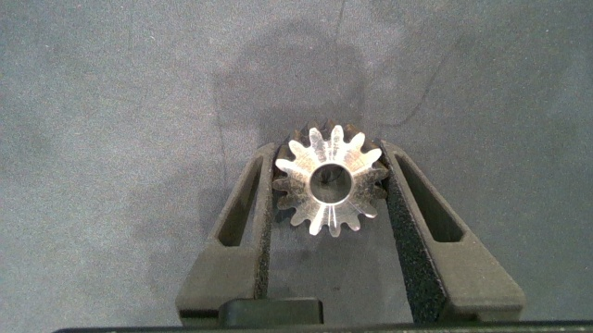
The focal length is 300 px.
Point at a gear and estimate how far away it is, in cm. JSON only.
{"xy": [321, 197], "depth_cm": 11.2}
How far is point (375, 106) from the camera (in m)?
0.121
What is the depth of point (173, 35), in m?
0.116
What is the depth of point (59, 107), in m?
0.124
